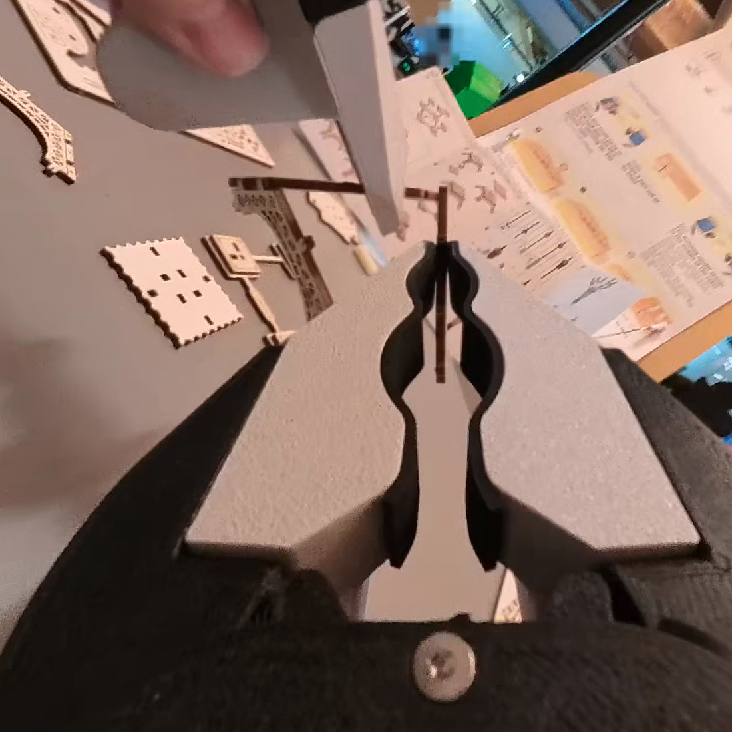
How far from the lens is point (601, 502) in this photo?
0.222 feet

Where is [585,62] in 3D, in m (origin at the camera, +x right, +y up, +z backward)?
(0.378, 0.521, -0.812)

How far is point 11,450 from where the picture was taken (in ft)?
0.51

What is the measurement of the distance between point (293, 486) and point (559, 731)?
0.132 ft

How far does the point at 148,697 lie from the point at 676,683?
0.155 feet

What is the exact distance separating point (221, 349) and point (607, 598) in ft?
0.67

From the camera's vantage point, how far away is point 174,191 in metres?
0.28

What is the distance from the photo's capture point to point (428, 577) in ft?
0.87

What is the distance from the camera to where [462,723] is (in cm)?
5.0

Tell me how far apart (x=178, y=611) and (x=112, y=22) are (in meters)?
0.11

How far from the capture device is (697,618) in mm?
57

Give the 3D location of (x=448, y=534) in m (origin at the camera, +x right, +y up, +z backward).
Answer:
(0.048, -0.088, -0.301)

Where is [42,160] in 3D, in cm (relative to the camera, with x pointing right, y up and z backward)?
(-12.1, 8.0, -21.6)

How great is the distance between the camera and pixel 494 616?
29.1 cm

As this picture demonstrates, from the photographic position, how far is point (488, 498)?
0.07 meters

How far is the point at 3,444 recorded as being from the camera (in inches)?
6.02
